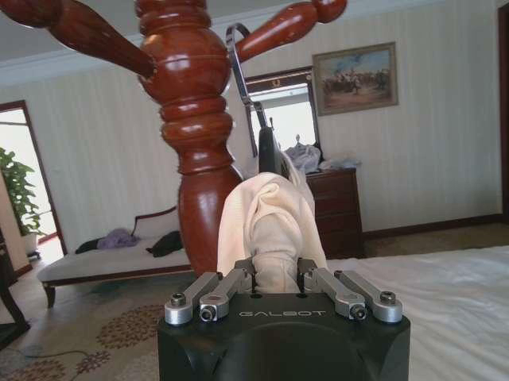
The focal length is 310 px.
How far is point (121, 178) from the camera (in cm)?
346.2
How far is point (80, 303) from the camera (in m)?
2.984
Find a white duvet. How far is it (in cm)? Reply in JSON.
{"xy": [453, 293], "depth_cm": 112.6}
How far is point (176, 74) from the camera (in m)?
0.270
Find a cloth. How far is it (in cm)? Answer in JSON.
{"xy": [117, 238], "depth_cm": 326.9}
